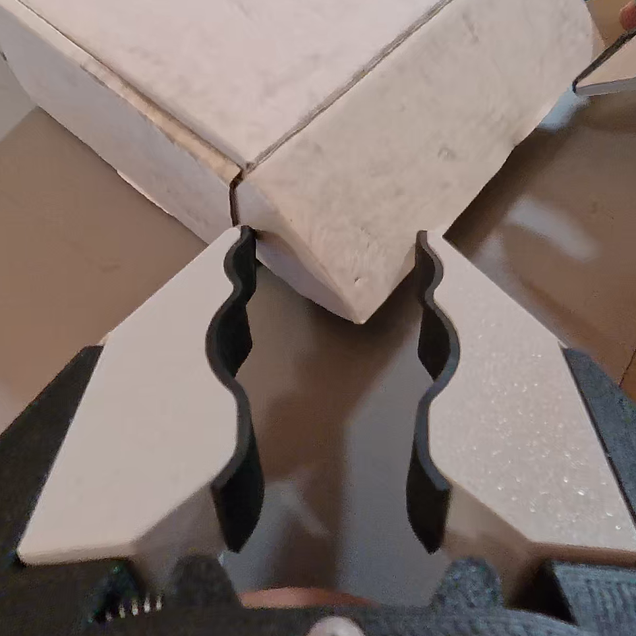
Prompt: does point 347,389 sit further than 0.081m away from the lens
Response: Yes

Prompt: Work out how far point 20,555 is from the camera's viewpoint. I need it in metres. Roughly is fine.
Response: That's 0.07m.

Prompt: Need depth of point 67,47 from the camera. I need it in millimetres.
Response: Roughly 146mm from the viewpoint.

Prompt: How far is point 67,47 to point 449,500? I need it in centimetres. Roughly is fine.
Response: They're about 15cm apart.

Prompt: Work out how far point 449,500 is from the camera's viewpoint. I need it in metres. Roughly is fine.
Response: It's about 0.07m away.

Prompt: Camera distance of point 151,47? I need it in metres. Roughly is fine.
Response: It's 0.14m away.

